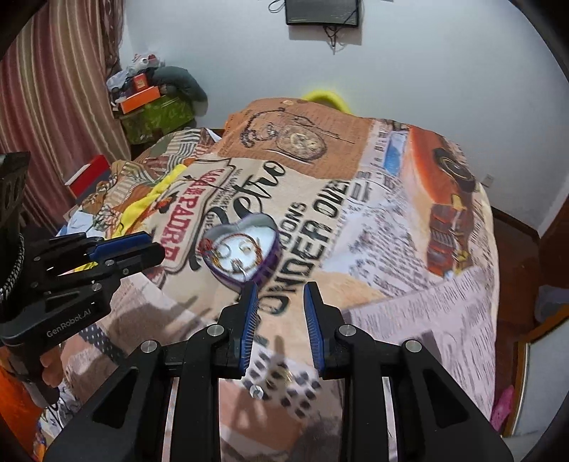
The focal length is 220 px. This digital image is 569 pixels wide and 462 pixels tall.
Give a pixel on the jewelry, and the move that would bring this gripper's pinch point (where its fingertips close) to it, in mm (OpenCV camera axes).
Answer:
[237, 264], offset (-48, -1, 125)

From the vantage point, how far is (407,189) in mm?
422

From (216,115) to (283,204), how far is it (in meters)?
1.544

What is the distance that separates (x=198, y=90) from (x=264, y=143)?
1.260 m

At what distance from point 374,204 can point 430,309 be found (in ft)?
0.638

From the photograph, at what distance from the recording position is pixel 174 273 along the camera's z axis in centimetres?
27.8

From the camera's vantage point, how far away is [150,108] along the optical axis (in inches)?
44.14

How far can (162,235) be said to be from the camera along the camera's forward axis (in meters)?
0.310

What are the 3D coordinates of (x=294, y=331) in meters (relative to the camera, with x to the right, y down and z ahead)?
(0.016, 0.092, 0.197)

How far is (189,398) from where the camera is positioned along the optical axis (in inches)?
1.76

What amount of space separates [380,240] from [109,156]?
1938 mm

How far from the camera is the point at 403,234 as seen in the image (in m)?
0.309

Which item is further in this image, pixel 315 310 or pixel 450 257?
pixel 450 257

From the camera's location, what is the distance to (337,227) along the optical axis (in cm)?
31.0

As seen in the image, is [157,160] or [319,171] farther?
[157,160]

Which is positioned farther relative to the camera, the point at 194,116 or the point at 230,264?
the point at 194,116

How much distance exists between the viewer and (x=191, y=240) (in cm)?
31.3

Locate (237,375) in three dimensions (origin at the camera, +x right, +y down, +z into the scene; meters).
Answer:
(-0.014, 0.048, 0.063)
